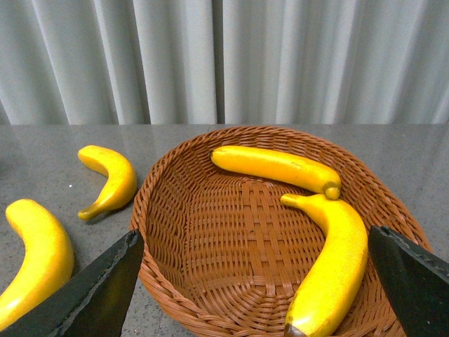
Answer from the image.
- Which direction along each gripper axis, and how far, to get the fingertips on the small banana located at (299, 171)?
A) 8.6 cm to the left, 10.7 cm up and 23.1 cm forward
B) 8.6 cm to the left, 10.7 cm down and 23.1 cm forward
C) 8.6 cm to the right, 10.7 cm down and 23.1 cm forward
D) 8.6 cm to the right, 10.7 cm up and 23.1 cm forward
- C) 8.6 cm to the right, 10.7 cm down and 23.1 cm forward
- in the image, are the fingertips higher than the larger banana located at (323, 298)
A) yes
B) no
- A) yes
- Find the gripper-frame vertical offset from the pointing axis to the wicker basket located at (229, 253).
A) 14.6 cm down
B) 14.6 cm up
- A) 14.6 cm down
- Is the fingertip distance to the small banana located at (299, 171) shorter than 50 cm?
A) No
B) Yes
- B) Yes
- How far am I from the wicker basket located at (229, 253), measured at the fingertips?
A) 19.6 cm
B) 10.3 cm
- A) 19.6 cm
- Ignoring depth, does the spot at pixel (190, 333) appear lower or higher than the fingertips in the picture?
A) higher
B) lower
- B) lower
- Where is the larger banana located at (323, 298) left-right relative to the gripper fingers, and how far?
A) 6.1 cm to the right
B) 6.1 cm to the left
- A) 6.1 cm to the right
